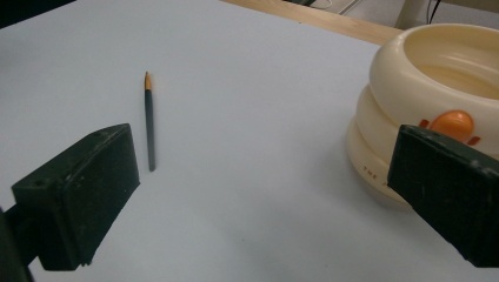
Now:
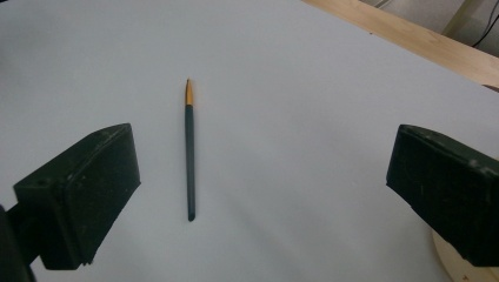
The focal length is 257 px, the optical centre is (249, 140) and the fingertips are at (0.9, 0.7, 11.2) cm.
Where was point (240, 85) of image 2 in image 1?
[192, 72]
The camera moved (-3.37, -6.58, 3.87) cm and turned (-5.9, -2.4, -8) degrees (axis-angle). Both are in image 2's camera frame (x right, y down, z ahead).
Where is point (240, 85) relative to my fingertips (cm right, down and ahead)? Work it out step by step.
In image 1: (192, 72)
Lens distortion: small
With the camera's turn undone = (192, 72) rotated by (5.9, 2.4, 8) degrees = (214, 37)
Parallax in y = 37 − 85 = -48 px
Pixels from centre = 37 − 140 = -103 px
Depth = (focal length × move down − pixels from centre × move ahead) ÷ parallax = (257 × (-6.58) − (-103) × 3.87) ÷ (-48) = (-1691.06 − (-398.61)) ÷ (-48) = -1292.45 ÷ (-48) = 26.9 cm
Right of the camera = (x − centre x) × depth ÷ focal length = (240 − 249) × 26.9 ÷ 257 = -0.9 cm
Down from the camera = (y − centre y) × depth ÷ focal length = (85 − 140) × 26.9 ÷ 257 = -5.8 cm
Offset = (right, down, depth) − fingertips = (-0.9, -5.8, 26.9) − (0.9, 0.7, 11.2) = (-1.8, -6.5, 15.7) cm
If I closed now, would that point be between the fingertips? no
